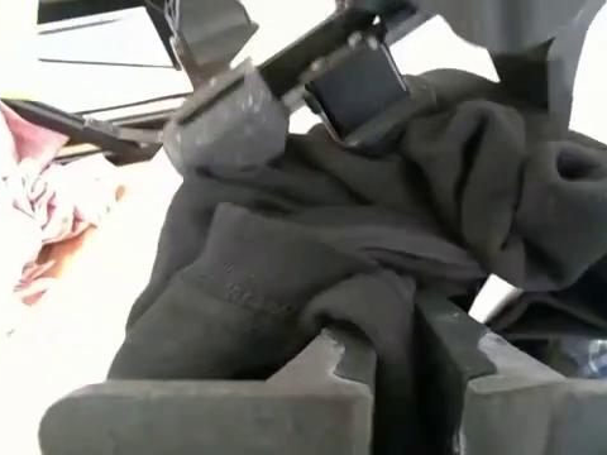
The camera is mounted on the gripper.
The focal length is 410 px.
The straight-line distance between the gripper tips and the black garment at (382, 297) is 26 millimetres.
